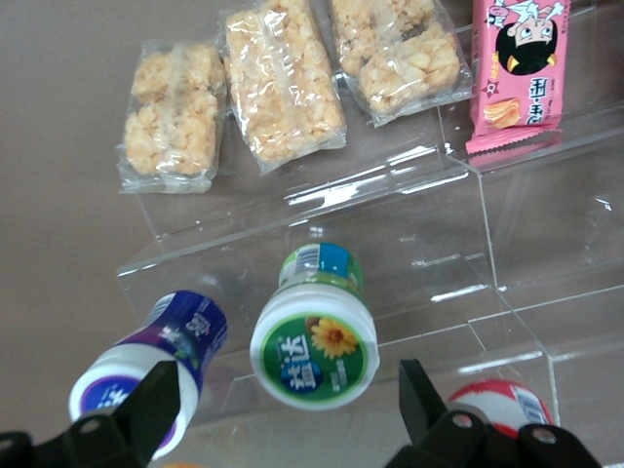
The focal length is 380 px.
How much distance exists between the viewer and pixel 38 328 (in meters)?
0.364

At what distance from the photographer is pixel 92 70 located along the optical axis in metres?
0.295

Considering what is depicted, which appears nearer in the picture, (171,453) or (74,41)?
(171,453)

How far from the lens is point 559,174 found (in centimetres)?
29.6

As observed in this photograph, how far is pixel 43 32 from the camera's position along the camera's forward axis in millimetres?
290

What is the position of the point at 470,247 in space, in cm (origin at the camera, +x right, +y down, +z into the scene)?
(13.0, 1.1, 31.5)

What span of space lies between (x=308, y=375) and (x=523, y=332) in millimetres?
258

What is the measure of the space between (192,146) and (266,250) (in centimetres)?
10.7

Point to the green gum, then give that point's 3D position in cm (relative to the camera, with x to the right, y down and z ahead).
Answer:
(314, 341), at (-0.1, 4.5, 15.7)

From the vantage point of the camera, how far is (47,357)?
37.3 centimetres

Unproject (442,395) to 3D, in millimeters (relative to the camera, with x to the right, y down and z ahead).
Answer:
(62, 80, 185)

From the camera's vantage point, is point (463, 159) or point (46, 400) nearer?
point (463, 159)

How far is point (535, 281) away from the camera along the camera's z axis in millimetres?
321

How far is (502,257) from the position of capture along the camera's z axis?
31.7 centimetres

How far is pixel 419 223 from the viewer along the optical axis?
1.022 ft

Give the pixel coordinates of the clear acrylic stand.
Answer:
(429,186)

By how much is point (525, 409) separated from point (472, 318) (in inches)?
6.97

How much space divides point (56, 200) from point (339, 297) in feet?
0.975

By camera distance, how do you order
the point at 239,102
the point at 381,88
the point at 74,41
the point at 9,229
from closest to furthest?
the point at 381,88 < the point at 239,102 < the point at 74,41 < the point at 9,229
